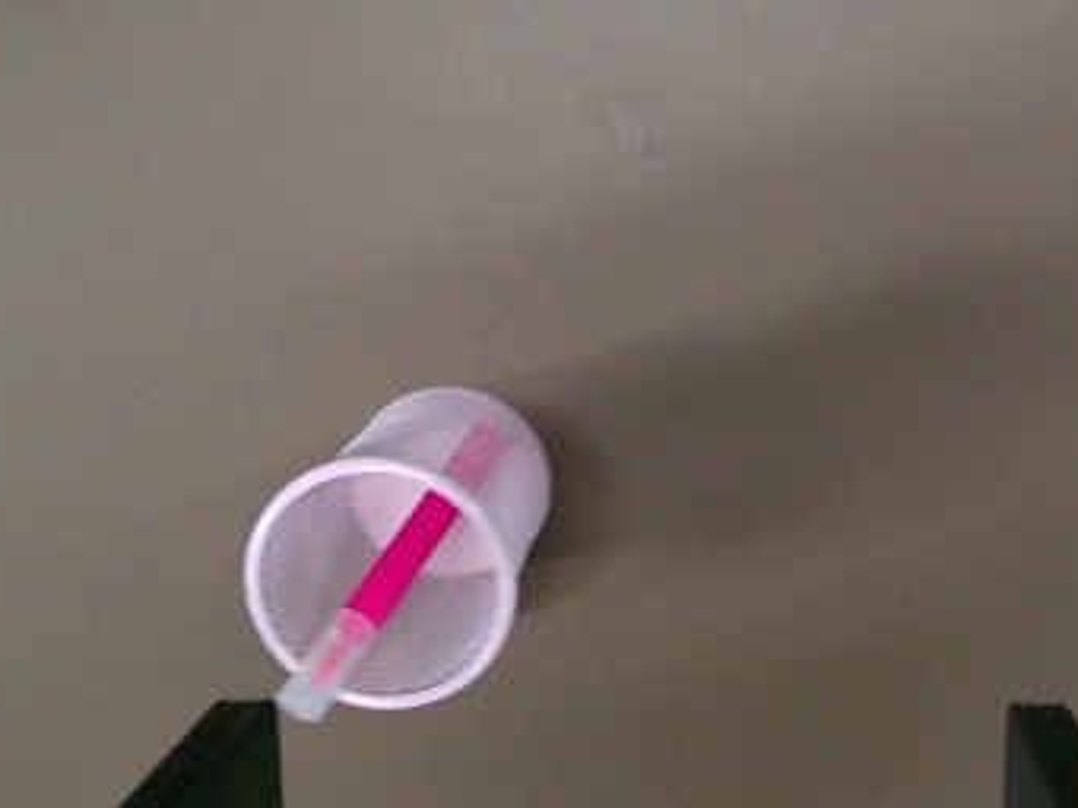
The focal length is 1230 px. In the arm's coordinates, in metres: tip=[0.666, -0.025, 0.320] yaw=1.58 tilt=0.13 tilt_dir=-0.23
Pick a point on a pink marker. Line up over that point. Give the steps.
Pink marker: pixel (324, 673)
Going straight down, the gripper lands at: (723, 253)
Error right in the image ≈ -0.131 m
Error up in the image ≈ -0.118 m
Image right, in the arm's axes = (cos(yaw), sin(yaw)) = (cos(1.58), sin(1.58)) = (-0.009, 1.000)
Image up, in the arm's axes = (-sin(yaw), cos(yaw)) = (-1.000, -0.009)
Move = error right · image right + error up · image up = -0.131 · (-0.009, 1.000) + (-0.118) · (-1.000, -0.009) = (0.119, -0.130) m
Target = tip + move = (0.666, -0.025) + (0.119, -0.130) = (0.785, -0.155) m
Distance to move = √(0.119² + (-0.130)²) = 0.176 m
Lined up before moving (within 0.02 m)? 0.176 ≥ 0.02, so no
